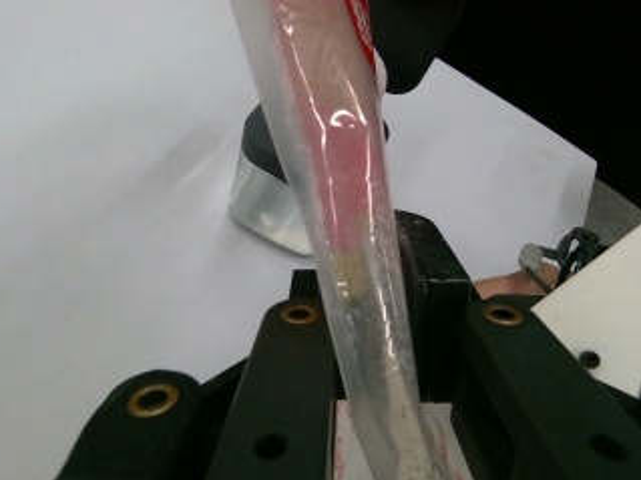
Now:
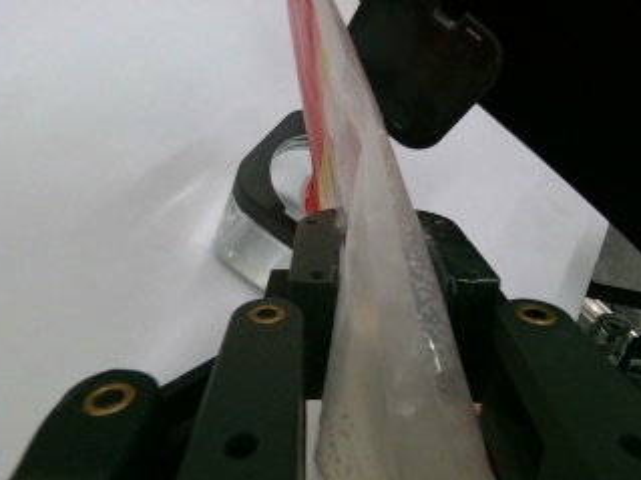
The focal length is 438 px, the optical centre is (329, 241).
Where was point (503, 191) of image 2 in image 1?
[489, 142]
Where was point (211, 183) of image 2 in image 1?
[219, 160]
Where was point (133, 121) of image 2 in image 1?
[141, 115]
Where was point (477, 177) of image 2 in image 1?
[462, 132]
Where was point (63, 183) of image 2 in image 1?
[87, 173]
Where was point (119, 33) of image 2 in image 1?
[117, 41]
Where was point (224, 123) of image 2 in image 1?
[222, 108]
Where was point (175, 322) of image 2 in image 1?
[205, 281]
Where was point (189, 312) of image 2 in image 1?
[217, 272]
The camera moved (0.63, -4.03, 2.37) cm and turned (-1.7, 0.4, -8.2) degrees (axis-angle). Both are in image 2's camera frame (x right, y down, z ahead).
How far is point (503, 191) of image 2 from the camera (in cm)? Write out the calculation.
In image 1: (489, 142)
Lens distortion: small
With the camera's turn undone = (489, 142) rotated by (1.7, -0.4, 8.2) degrees = (500, 152)
Disparity in y = 152 - 191 = -39 px
Pixels from centre = 152 - 241 = -89 px
Depth = (focal length · move down - pixels from centre · move ahead) / disparity = (438 · (-4.03) - (-89) · 2.37) / (-39) = (-1765.14 - (-210.93)) / (-39) = -1554.21 / (-39) = 39.9 cm
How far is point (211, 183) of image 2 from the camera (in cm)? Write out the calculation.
In image 1: (219, 160)
Lens distortion: small
With the camera's turn undone = (219, 160) rotated by (1.7, -0.4, 8.2) degrees = (229, 131)
Disparity in y = 131 - 183 = -52 px
Pixels from centre = 131 - 241 = -110 px
Depth = (focal length · move down - pixels from centre · move ahead) / disparity = (438 · (-4.03) - (-110) · 2.37) / (-52) = (-1765.14 - (-260.7)) / (-52) = -1504.44 / (-52) = 28.9 cm
